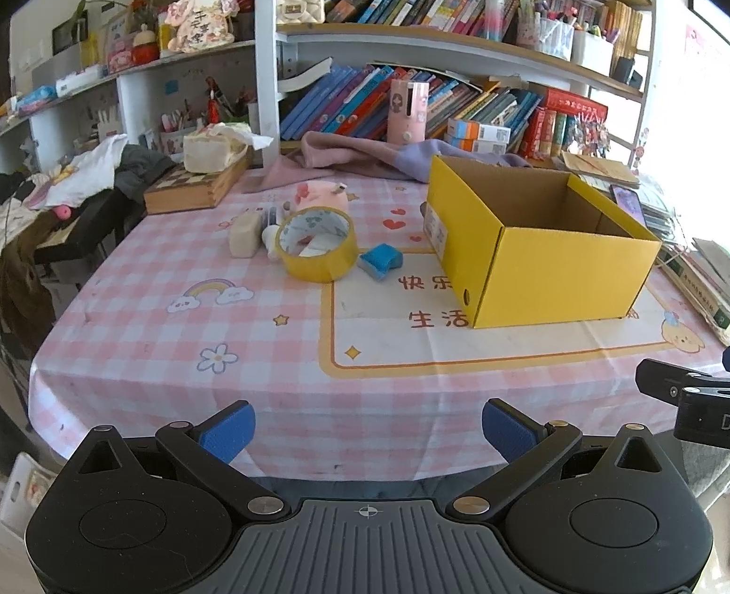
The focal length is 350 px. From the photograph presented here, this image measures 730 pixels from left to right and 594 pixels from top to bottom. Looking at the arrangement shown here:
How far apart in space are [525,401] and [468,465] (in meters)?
0.130

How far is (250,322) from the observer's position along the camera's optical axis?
1.144 ft

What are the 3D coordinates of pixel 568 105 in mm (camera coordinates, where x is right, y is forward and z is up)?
(543, 732, 529)

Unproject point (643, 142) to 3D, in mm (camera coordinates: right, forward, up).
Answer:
(752, 665, 437)

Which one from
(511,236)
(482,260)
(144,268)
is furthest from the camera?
(144,268)

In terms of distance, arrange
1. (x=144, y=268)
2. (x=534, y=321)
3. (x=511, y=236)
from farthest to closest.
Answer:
(x=144, y=268) > (x=534, y=321) > (x=511, y=236)

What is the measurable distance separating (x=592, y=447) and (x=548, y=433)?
1.6cm

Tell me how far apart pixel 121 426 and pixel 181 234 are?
0.310 metres

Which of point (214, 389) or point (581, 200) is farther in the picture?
point (581, 200)

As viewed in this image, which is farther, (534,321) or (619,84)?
(619,84)

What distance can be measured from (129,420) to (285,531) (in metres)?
0.366

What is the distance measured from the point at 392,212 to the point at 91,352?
1.560 ft

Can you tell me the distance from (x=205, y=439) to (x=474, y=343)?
28.7cm

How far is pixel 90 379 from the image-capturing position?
0.911 feet

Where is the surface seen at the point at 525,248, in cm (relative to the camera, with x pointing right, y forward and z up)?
(14.3, 29.0, 4.5)

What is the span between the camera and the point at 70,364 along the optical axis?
0.936ft

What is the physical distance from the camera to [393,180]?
0.684m

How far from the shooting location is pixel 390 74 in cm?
70.0

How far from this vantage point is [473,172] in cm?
45.7

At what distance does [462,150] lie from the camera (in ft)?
2.251

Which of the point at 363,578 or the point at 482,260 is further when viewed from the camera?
the point at 482,260

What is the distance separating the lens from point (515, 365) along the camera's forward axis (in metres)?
0.313

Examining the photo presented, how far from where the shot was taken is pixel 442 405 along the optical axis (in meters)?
0.295
